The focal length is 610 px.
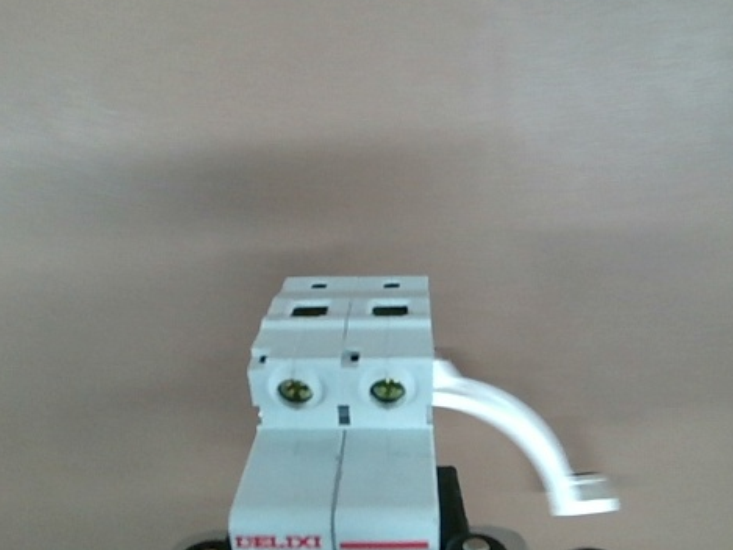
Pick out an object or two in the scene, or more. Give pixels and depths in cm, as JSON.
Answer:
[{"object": "breaker", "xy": [341, 433], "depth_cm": 12.6}]

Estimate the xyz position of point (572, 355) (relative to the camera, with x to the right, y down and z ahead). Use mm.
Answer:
(88, 34, 252)

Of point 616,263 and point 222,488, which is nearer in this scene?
point 616,263

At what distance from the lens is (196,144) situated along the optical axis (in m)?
0.251

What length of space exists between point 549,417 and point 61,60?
0.829 ft

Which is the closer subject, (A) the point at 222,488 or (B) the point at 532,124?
(B) the point at 532,124

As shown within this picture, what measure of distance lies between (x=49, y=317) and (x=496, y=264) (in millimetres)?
200

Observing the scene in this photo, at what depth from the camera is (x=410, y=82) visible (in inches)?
9.25

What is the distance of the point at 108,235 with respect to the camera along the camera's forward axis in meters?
0.265

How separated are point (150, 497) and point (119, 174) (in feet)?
0.504

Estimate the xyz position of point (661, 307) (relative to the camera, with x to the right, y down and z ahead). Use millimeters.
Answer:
(122, 13, 243)

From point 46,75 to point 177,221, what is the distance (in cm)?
7.8

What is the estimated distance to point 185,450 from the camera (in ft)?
0.938

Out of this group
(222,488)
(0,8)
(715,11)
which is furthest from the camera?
(222,488)

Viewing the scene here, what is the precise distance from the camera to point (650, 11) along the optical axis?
0.716 ft

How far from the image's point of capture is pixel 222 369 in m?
0.273

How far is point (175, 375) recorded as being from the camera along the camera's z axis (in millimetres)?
277

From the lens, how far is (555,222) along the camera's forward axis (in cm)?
24.0
